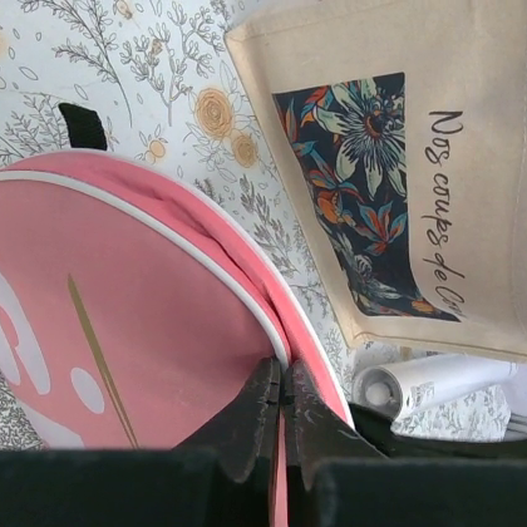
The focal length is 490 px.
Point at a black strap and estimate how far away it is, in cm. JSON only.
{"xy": [85, 131], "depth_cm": 31.2}
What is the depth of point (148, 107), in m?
0.350
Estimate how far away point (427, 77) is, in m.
0.311
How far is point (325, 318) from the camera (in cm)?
52.0
